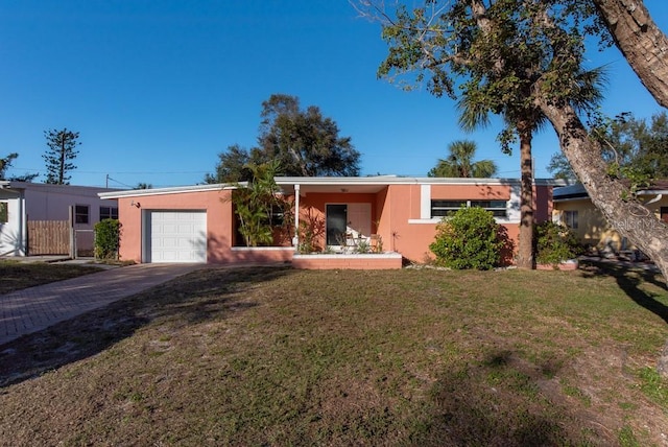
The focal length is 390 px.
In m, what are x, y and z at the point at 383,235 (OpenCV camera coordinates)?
(1.79, 0.43, 14.16)

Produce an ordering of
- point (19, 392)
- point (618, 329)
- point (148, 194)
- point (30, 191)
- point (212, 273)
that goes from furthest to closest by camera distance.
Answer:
1. point (30, 191)
2. point (148, 194)
3. point (212, 273)
4. point (618, 329)
5. point (19, 392)

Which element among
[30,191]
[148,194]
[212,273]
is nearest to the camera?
[212,273]

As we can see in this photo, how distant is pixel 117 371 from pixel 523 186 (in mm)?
11113

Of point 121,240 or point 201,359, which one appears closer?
point 201,359

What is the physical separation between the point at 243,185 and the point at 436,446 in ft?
39.6

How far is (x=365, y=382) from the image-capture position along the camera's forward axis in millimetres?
3785

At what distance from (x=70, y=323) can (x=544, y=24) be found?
8.16 m

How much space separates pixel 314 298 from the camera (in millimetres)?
7441

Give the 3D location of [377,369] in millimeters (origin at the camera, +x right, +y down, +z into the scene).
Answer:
(451, 1516, 4090)

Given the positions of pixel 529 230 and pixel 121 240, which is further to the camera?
pixel 121 240

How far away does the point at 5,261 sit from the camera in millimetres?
14008

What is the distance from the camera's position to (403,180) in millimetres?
12789

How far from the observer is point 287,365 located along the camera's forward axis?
13.7ft

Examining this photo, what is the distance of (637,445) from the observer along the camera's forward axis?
2.93 m

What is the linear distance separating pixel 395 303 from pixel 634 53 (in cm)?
480

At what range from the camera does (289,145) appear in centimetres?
2867

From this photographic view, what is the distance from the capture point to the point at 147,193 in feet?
45.8

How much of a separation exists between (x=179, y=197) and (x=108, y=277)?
13.3 ft

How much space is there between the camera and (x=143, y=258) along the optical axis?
14.1 m

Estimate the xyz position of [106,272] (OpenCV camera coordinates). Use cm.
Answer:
(-688, 147, 1191)

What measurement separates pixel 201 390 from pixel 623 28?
17.4 feet

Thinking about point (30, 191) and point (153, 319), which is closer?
point (153, 319)
